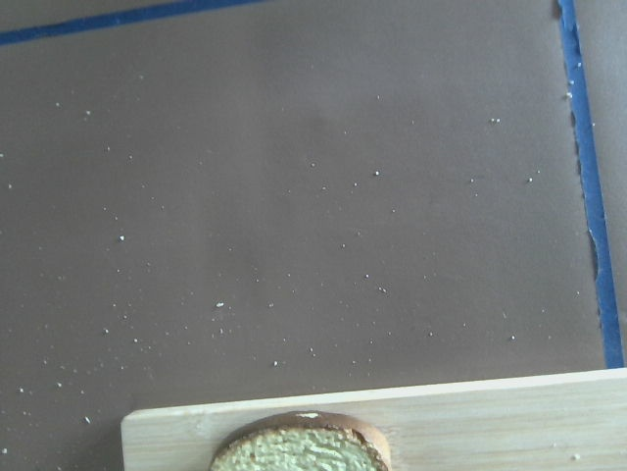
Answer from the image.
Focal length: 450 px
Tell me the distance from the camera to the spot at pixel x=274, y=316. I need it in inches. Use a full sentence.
The picture puts the spot at pixel x=274, y=316 at a depth of 11.4in.
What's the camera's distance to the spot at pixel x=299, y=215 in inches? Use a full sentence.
The camera sees the spot at pixel x=299, y=215 at a depth of 11.5in.
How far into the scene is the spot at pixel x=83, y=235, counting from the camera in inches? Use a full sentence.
From the lens, the spot at pixel x=83, y=235 is about 12.1in away.
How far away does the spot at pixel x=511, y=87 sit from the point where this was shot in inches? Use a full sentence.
The spot at pixel x=511, y=87 sits 11.0in from the camera.
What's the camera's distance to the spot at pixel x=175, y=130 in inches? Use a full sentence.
In this image, the depth of the spot at pixel x=175, y=130 is roughly 12.0in.
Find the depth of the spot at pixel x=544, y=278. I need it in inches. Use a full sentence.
From where the picture was taken, the spot at pixel x=544, y=278 is about 10.7in away.
